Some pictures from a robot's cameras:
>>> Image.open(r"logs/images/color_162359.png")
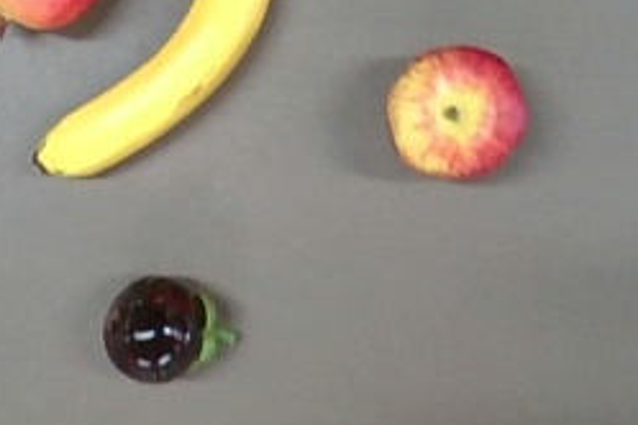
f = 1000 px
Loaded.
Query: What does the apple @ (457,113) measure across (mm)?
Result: 70 mm
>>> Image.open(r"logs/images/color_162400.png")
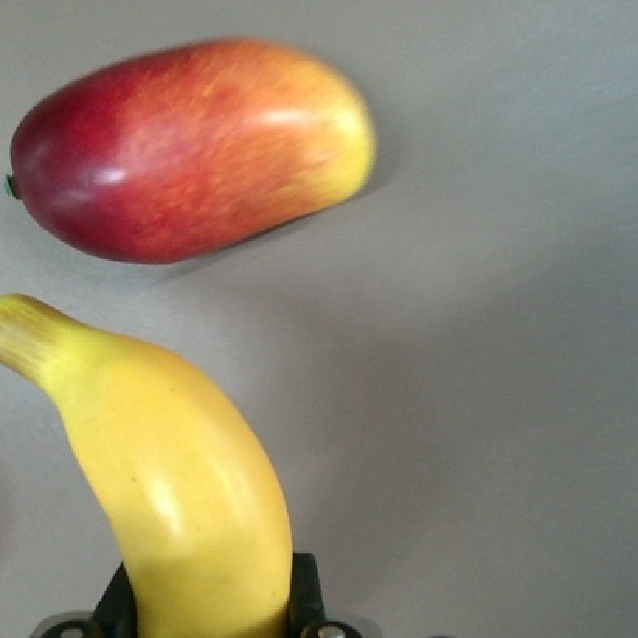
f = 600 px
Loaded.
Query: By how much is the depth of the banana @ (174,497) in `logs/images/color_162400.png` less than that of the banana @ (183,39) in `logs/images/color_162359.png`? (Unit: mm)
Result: 408 mm
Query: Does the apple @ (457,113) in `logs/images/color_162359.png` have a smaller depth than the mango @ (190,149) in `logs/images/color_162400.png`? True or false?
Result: false
